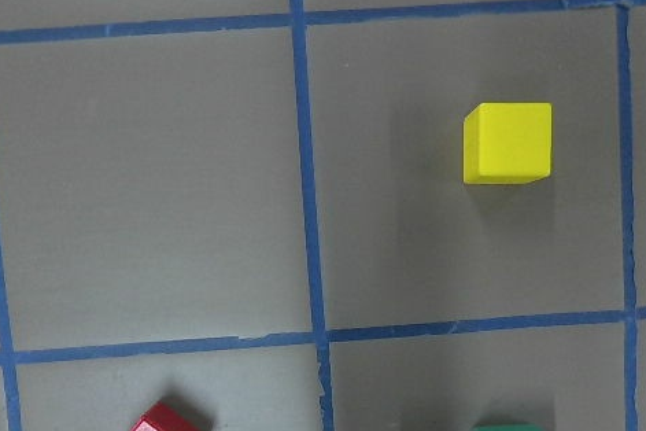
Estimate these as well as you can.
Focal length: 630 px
(1) Give your best guess for how wide the yellow cube near <509, 135> is. I need it in centimeters. Round it.
Solution: Approximately 6 cm
(2) What is the depth value of the yellow cube near <509, 135>? I need it in centimeters. Round it.
Solution: Approximately 45 cm
